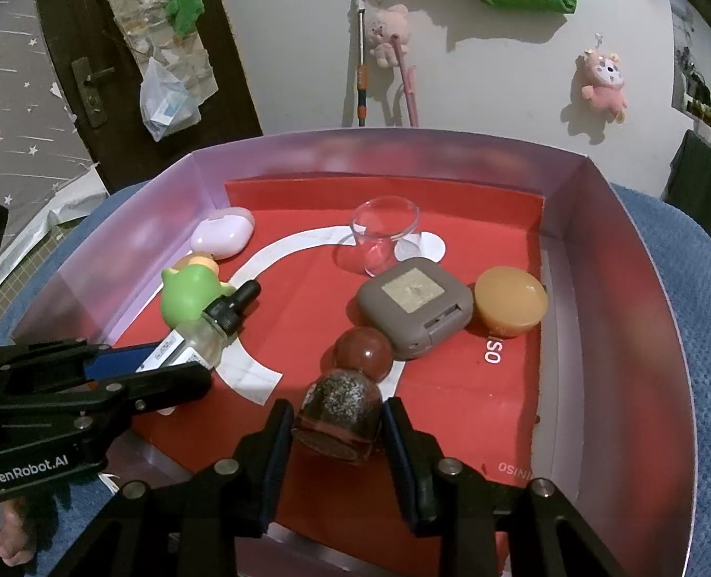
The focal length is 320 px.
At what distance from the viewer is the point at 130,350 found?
130mm

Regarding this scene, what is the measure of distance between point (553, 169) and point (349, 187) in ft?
0.461

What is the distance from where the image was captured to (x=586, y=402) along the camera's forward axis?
108 mm

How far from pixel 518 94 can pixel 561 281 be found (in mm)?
1103

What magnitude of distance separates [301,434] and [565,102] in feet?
4.193

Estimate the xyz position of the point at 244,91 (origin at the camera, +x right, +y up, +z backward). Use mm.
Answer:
(-483, 919, -1190)

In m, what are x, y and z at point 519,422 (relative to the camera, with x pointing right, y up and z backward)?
(0.070, -0.053, -0.111)

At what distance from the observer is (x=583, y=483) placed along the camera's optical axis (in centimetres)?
8.3

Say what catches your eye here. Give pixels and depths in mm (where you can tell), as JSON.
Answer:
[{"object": "brown speckled stone", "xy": [340, 418], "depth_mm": 98}, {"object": "round red-brown stone", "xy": [364, 353], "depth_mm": 125}, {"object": "grey square case", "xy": [413, 304], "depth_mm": 143}, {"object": "clear glass cup", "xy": [382, 231]}]

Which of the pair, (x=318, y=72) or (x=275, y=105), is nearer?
(x=318, y=72)

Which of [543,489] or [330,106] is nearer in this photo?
[543,489]

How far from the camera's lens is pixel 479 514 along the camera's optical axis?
0.175 ft

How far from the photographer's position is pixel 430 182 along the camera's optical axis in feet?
0.649

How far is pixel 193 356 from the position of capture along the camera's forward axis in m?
0.137

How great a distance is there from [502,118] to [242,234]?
1.146m

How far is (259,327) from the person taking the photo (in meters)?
0.173

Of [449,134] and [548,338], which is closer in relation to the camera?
[548,338]

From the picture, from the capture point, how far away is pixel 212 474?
0.212 feet
